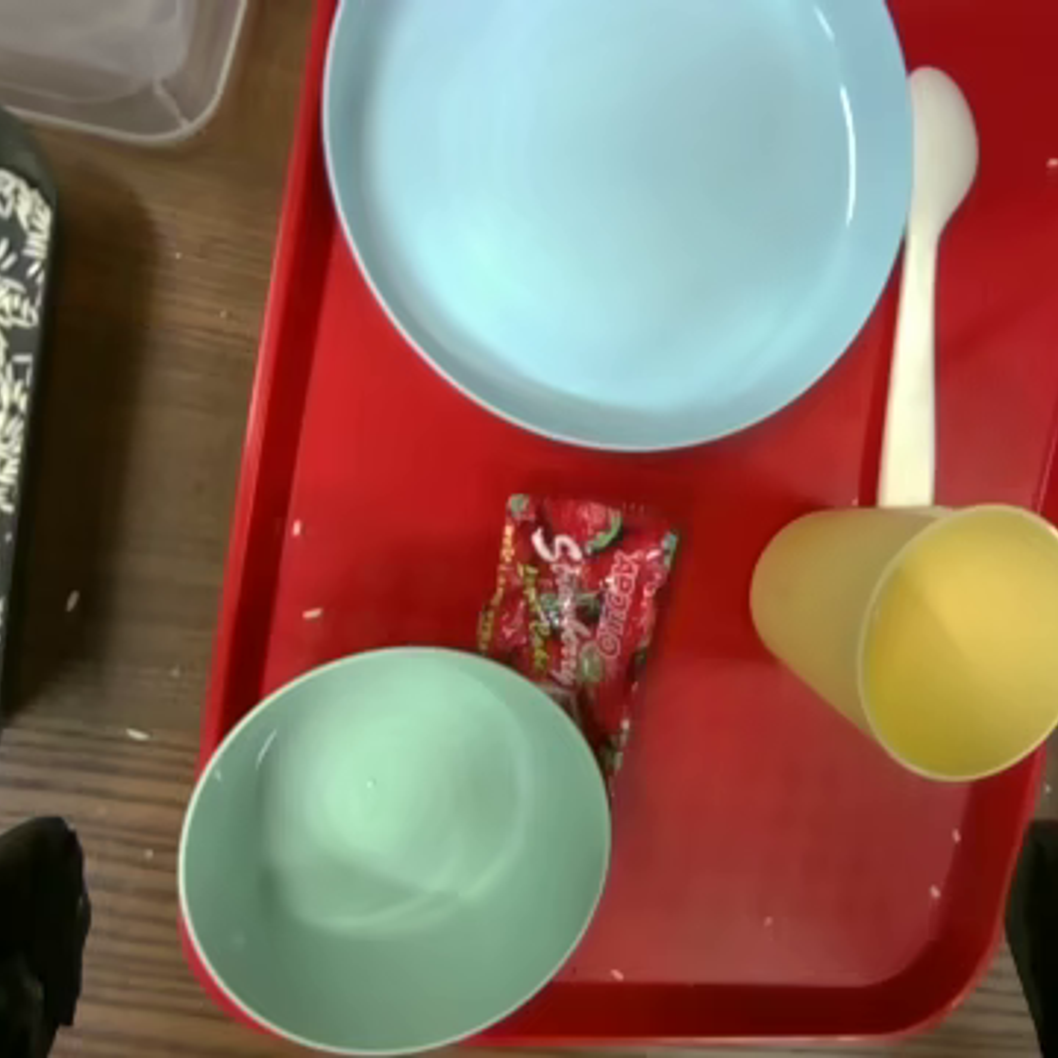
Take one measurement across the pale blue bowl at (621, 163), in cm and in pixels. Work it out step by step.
Real size ~ 17.8 cm
Edges: (345, 224), (900, 224)
Size in pixels = 900 - 345 = 555 px
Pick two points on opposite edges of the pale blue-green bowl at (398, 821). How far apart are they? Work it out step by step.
Real size ~ 11.8 cm
Edges: (205, 965), (581, 739)
Size in pixels = sqrt((581 - 205)**2 + (965 - 739)**2) = 439 px
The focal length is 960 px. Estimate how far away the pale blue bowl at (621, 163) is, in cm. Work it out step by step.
Depth = focal length * real size / size in pixels = 960 * 17.8 / 555 = 30.8 cm
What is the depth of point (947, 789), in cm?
36.5
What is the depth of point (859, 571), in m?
0.265
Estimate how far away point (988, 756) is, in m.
0.265
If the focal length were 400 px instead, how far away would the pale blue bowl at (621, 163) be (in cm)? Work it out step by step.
Depth = focal length * real size / size in pixels = 400 * 17.8 / 555 = 12.8 cm
